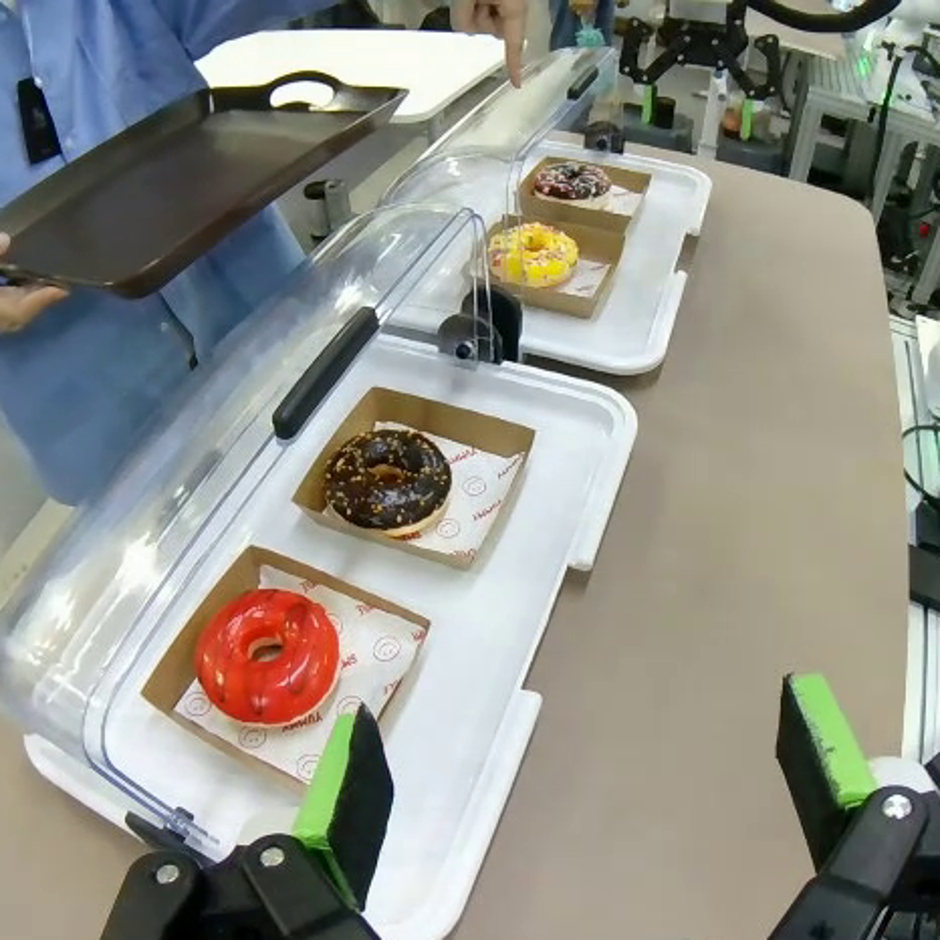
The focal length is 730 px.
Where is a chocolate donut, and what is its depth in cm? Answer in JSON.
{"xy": [388, 479], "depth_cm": 52.2}
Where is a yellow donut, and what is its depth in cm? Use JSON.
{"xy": [531, 253], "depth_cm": 72.5}
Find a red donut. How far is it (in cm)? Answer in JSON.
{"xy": [267, 656], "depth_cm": 42.8}
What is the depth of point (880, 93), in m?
1.87
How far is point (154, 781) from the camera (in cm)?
37.4
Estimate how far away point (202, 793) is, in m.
0.38
